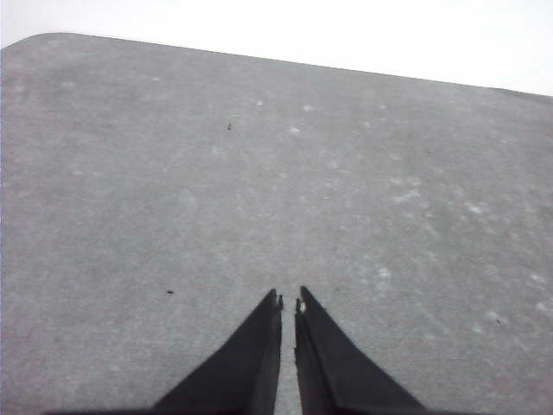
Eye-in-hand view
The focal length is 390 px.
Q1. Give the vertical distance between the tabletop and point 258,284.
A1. Its height is 0.0 inches.

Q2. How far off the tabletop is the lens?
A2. The camera is at 8.1 inches.

